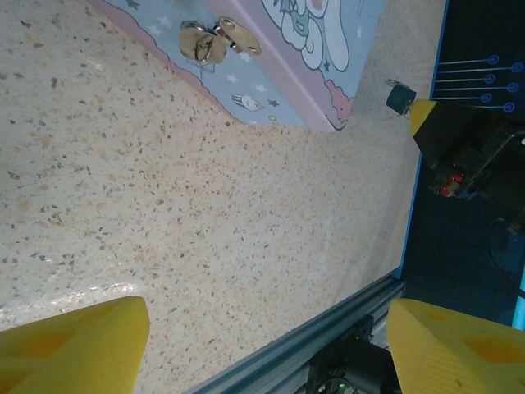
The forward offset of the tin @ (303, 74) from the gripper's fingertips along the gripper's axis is 8.7 centimeters.
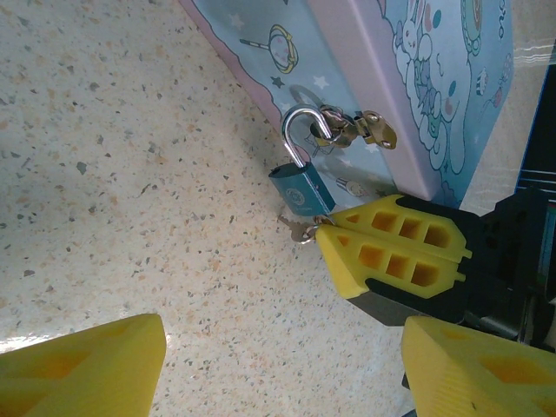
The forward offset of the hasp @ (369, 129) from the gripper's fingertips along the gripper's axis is 6.8 centimeters.
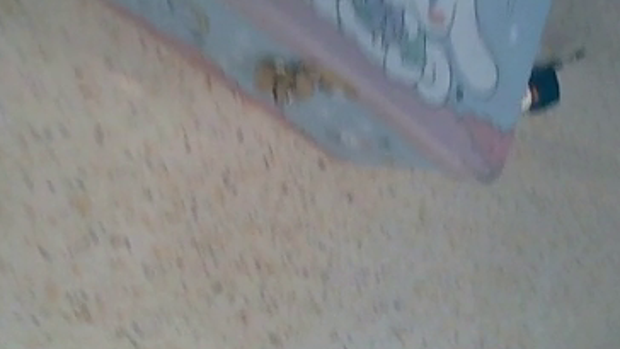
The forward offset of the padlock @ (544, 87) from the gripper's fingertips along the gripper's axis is 29.3 centimeters.
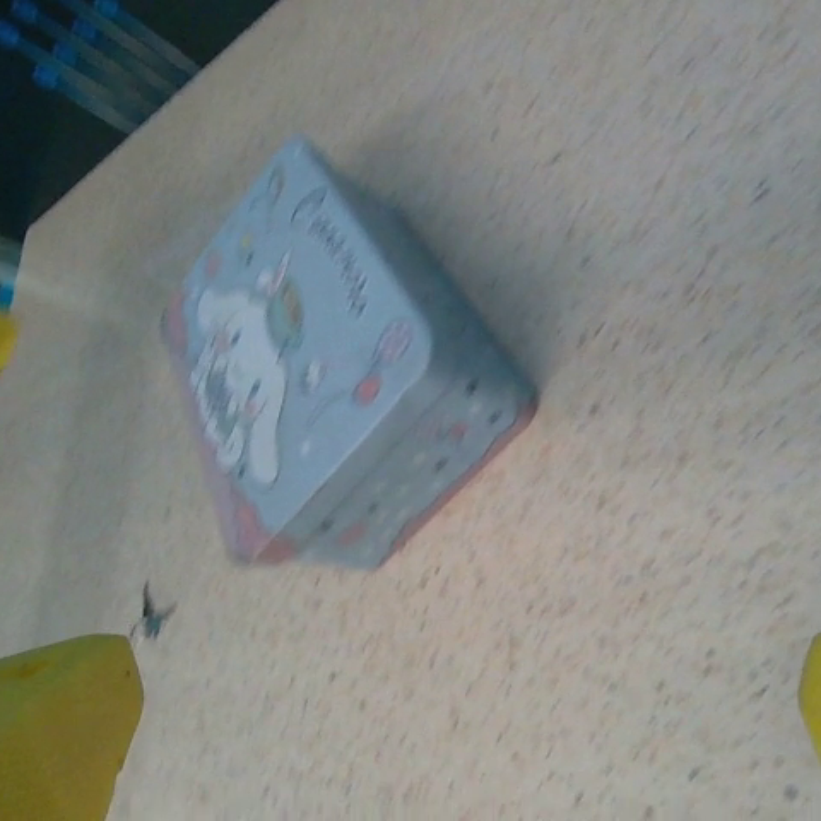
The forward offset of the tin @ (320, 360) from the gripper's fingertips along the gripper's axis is 18.2 centimeters.
